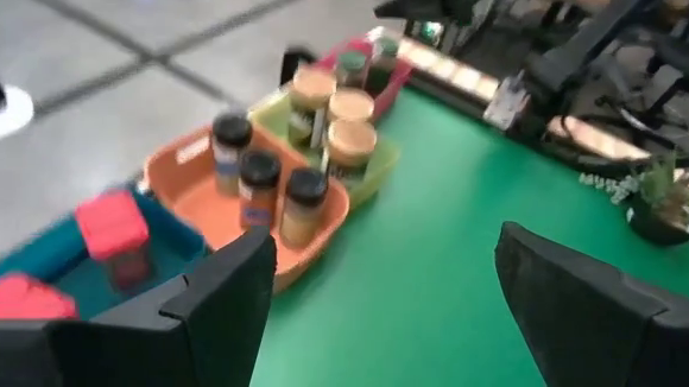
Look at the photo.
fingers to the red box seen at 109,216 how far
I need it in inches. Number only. 13
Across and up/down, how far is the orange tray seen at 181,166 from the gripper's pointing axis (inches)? 8 to the left, then 4 down
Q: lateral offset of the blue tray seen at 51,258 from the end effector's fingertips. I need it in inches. 12 to the left
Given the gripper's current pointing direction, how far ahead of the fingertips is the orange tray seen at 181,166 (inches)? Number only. 13
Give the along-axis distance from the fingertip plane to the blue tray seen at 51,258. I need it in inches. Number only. 9
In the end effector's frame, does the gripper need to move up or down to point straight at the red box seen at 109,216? down
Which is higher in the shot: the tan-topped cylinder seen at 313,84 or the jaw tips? the tan-topped cylinder seen at 313,84
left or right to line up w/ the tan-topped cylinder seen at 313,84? left
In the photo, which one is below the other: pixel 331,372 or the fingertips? pixel 331,372
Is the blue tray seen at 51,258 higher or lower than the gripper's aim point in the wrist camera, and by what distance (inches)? 6 down
